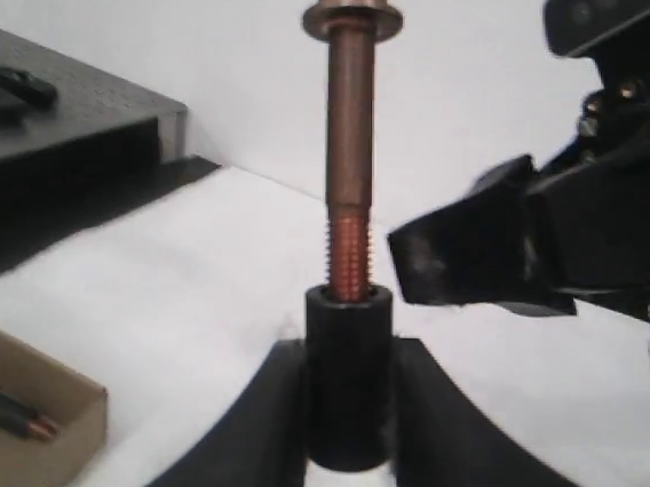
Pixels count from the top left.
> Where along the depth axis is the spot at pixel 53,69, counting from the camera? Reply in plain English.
The depth is 79.5 cm.
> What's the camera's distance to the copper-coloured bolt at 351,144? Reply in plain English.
It's roughly 10.4 cm from the lens.
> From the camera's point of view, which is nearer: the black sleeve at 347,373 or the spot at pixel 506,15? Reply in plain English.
The black sleeve at 347,373 is closer.
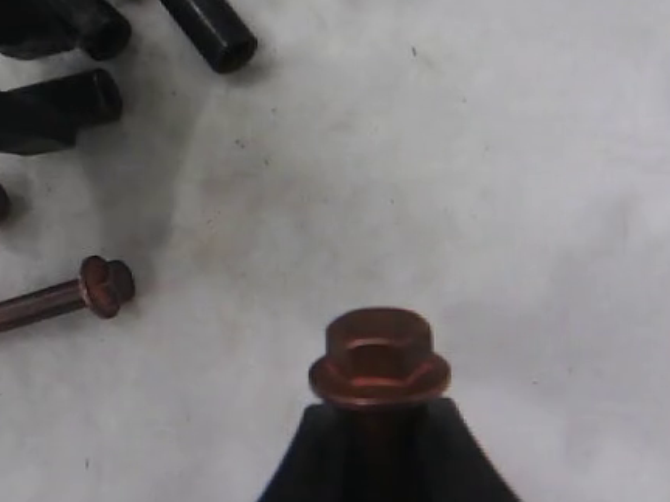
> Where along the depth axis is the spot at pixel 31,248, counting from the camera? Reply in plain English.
The depth is 25.4 cm.
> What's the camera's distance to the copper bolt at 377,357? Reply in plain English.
It's roughly 9.6 cm from the lens.
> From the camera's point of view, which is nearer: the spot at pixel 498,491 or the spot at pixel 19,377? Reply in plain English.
The spot at pixel 498,491 is closer.
